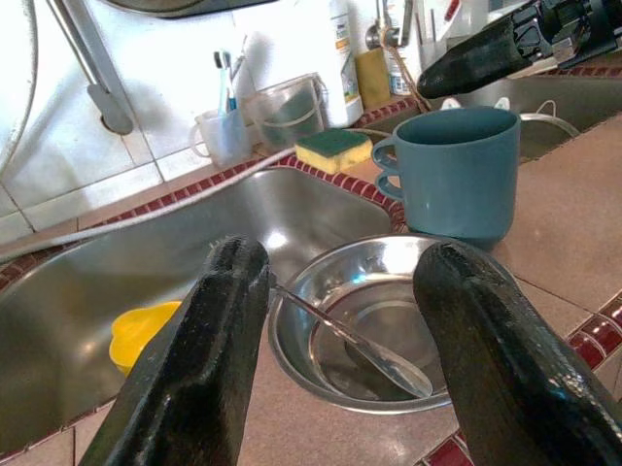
Input: distance from camera to point (75,65)? Tell me briefly.
Output: Roughly 20.2 inches.
Input: What depth would a depth sensor at the camera report for point (362,424)? Tell me briefly.
Output: Around 8.0 inches.
Input: Out of point (494,254) and point (236,181), which is closer in? Answer in a sentence.
Output: Point (494,254) is nearer.
